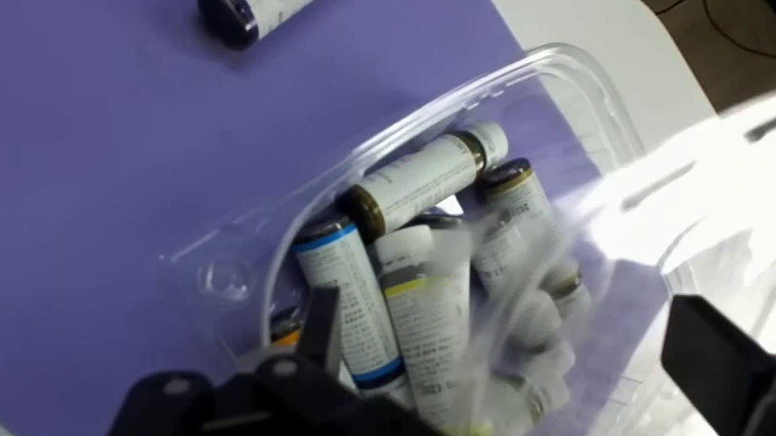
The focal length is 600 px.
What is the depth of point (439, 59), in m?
0.27
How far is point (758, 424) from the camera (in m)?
0.09
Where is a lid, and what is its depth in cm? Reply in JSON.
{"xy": [487, 132], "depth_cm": 26.0}
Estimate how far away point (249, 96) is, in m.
0.23
